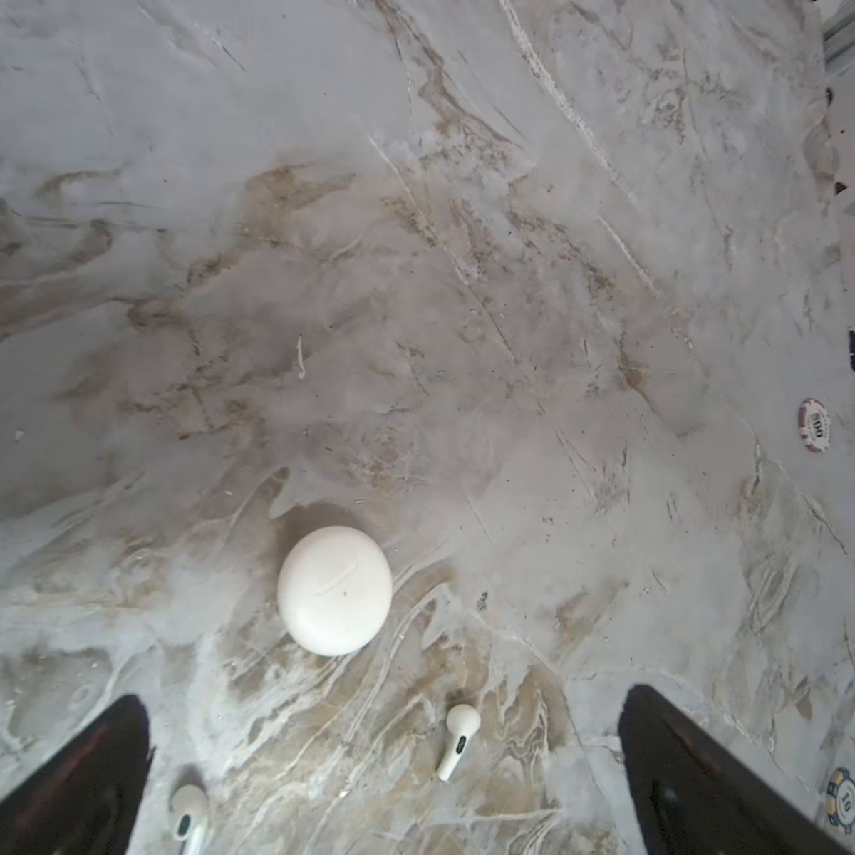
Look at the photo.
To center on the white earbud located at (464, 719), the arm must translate right.
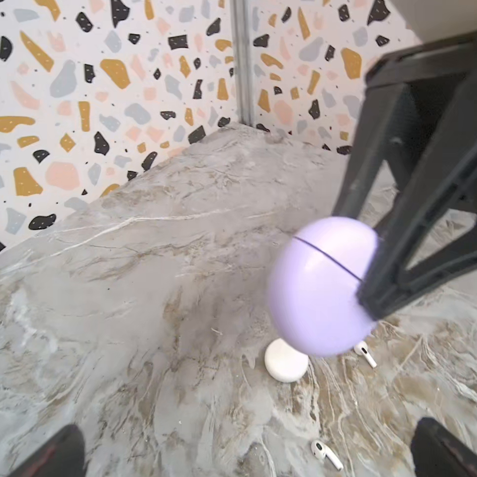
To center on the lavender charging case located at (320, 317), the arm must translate right.
